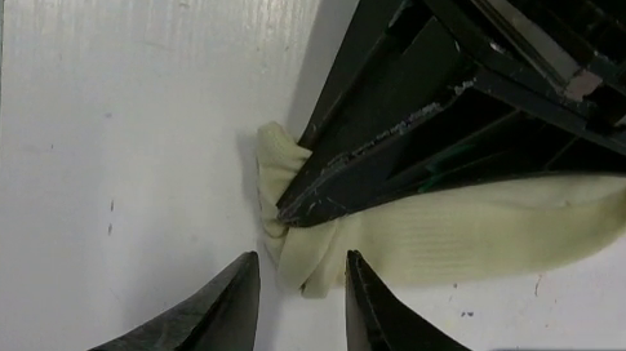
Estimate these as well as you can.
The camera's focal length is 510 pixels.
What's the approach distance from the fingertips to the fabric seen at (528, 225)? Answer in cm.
~4.2 cm
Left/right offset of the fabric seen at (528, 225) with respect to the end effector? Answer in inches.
3.5 in right
